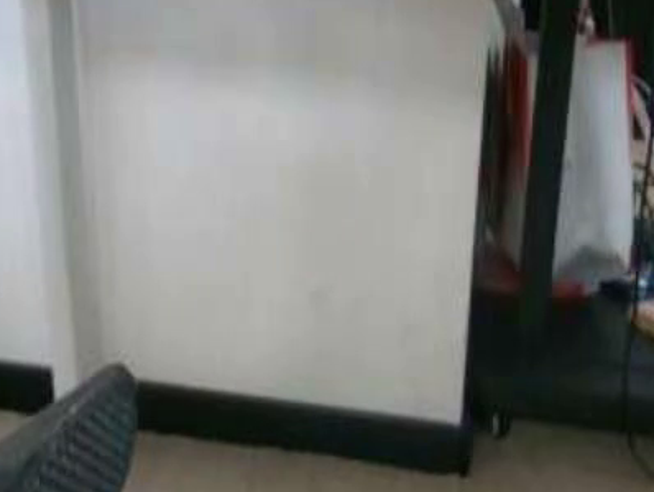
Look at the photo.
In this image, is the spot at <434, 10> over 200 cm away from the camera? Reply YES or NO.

NO

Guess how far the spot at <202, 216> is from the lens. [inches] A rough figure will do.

37 in

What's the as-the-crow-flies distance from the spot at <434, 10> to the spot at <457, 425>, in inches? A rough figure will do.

14 in

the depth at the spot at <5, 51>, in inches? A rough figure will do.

37 in

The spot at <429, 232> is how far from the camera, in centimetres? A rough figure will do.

89 cm

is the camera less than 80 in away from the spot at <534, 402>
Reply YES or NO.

YES

